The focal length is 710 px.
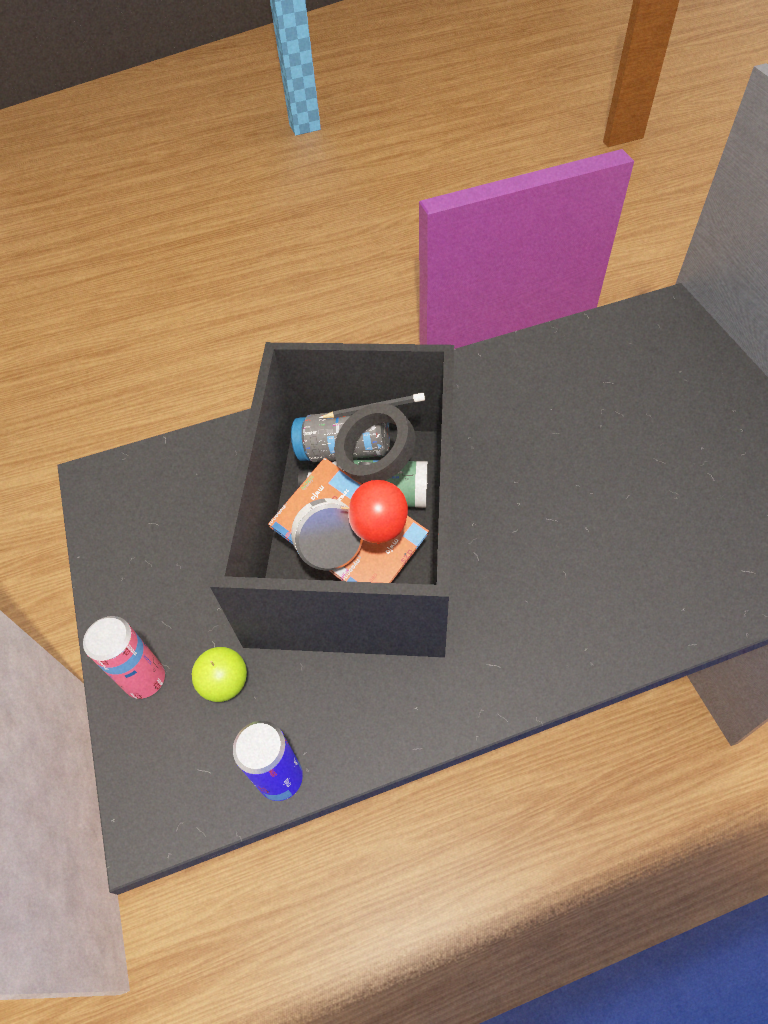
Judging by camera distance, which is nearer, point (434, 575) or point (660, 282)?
point (434, 575)

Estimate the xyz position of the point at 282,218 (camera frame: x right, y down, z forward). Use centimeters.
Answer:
(-39.4, -113.9, 275.9)

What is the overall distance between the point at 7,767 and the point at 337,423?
2.688 ft

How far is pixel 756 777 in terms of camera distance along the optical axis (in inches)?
61.16

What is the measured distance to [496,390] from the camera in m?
1.14

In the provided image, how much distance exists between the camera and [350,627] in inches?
33.08

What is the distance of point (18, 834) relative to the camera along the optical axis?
115.4 cm

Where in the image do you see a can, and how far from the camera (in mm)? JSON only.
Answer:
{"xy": [268, 760], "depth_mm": 706}

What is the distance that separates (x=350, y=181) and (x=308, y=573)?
237.7 cm

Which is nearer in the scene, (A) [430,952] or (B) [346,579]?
(B) [346,579]

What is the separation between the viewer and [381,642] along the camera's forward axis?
34.30 inches

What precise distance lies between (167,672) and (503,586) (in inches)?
17.69

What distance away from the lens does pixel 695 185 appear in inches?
108.37

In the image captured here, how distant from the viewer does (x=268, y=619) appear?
2.747 feet

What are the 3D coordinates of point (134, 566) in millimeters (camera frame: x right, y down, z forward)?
(-348, 76, 992)

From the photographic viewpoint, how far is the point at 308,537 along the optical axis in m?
0.85

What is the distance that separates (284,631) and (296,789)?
0.592 feet

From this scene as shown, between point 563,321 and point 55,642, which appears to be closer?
point 563,321
